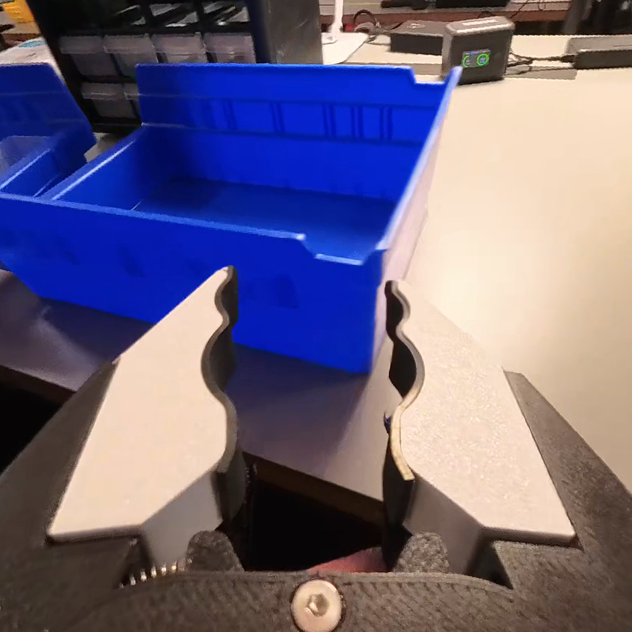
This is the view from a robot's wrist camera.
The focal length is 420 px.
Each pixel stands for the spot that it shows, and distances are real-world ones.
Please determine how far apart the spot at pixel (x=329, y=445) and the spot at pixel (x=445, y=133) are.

Measured point to point, the spot at pixel (x=329, y=445) and the spot at pixel (x=445, y=133) are 372 millimeters apart.

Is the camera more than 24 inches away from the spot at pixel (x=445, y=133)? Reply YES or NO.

NO.

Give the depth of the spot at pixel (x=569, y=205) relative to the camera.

The range from the camera to the spot at pixel (x=569, y=205) is 341 millimeters.

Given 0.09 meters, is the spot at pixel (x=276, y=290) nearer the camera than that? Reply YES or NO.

NO.

